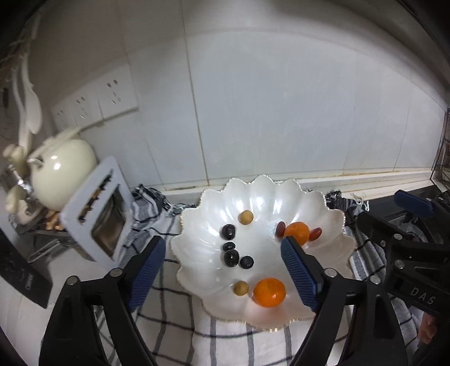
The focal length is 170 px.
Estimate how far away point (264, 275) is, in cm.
24.9
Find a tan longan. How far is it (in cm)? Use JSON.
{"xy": [240, 288], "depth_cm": 21.7}
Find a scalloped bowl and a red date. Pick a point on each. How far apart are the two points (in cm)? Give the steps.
Scalloped bowl: at (332, 221), depth ~ 26.0 cm
Red date: at (279, 229), depth ~ 30.0 cm
Gap in the image plane ~ 9.1 cm
Depth gap = 30.0 - 26.0 = 4.0 cm
Straight-line distance = sqrt(gap in the image plane**2 + depth gap**2) = sqrt(9.1**2 + 4.0**2) = 9.9 cm
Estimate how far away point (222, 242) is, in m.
0.302
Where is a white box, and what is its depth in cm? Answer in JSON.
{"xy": [97, 208], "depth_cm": 24.2}
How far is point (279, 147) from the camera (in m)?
0.332
